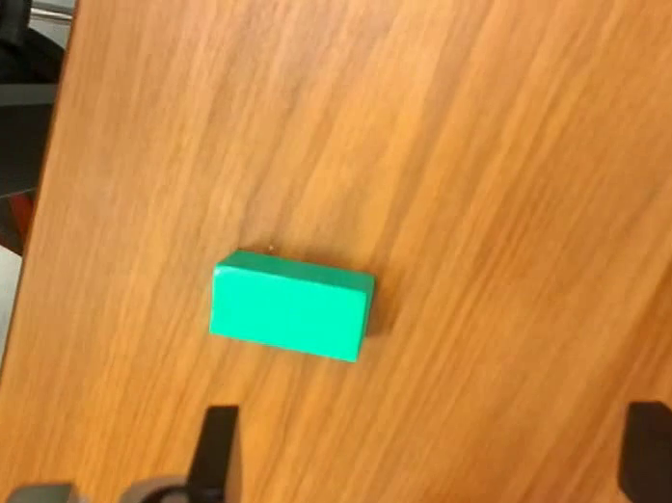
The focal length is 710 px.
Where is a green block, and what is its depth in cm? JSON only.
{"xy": [292, 304], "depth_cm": 26.9}
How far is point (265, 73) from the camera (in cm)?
26.7
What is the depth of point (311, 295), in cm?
26.6
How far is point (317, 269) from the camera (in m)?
0.283
